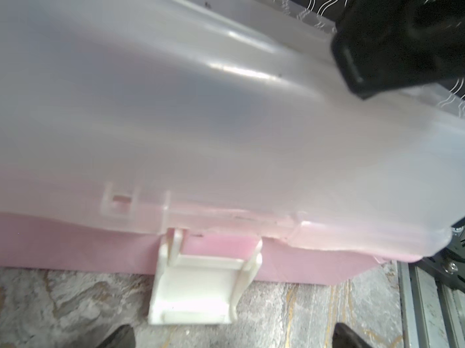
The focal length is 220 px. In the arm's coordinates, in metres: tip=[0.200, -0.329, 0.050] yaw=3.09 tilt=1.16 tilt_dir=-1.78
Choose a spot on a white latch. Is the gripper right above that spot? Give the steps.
White latch: pixel (201, 284)
Where the gripper would land: (216, 324)
Gap right in the picture ≈ -0.013 m
Gap up in the picture ≈ 0.013 m
Picture right, in the arm's axes = (cos(yaw), sin(yaw)) = (cos(3.09), sin(3.09)) = (-0.999, 0.052)
Picture up, in the arm's axes = (-sin(yaw), cos(yaw)) = (-0.052, -0.999)
Move = gap right * picture right + gap up * picture up = -0.013 * (-0.999, 0.052) + 0.013 * (-0.052, -0.999) = (0.012, -0.014) m
Target = tip + move = (0.200, -0.329) + (0.012, -0.014) = (0.212, -0.343) m
Distance to move = sqrt(0.012^2 + (-0.014)^2) = 0.018 m
Lined up (within 0.02 m)? 0.018 < 0.02, so yes
